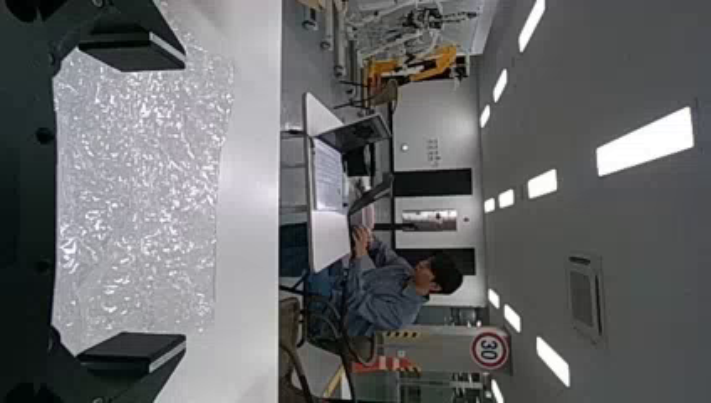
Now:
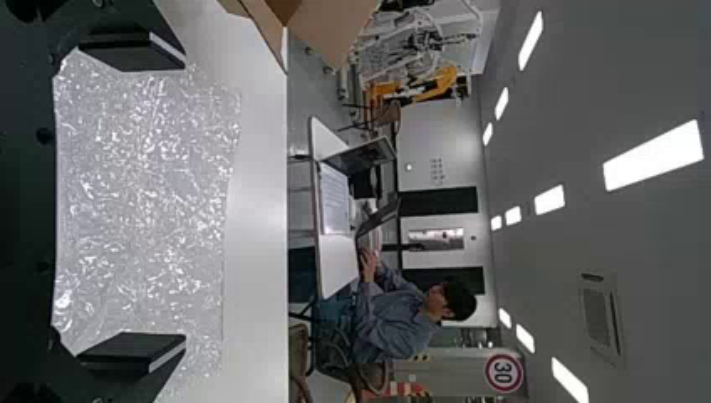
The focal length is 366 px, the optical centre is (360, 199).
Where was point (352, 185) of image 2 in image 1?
[346, 162]
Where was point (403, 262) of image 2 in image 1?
[396, 242]
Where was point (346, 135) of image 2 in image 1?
[342, 112]
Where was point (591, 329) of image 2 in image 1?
[575, 310]
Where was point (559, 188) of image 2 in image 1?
[552, 173]
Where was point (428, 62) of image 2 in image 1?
[427, 41]
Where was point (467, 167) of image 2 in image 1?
[463, 148]
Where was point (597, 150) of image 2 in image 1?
[592, 135]
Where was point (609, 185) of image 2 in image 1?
[601, 170]
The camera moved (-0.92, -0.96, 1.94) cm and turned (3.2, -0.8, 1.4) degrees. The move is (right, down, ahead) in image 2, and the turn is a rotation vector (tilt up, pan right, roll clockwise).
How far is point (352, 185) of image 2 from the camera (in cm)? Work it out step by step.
In image 1: (346, 162)
Lens distortion: small
Without the rotation = (346, 162) rotated by (-3.2, 0.8, -1.4) degrees = (351, 183)
Shift in y = 183 - 185 = -2 px, too small to triangulate
Depth: about 167.3 cm
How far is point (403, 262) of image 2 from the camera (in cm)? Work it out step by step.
In image 1: (396, 242)
Lens distortion: small
Without the rotation = (396, 242) rotated by (-3.2, 0.8, -1.4) degrees = (403, 262)
Shift in x = 403 - 403 = 0 px, too small to triangulate
Depth: about 753.4 cm
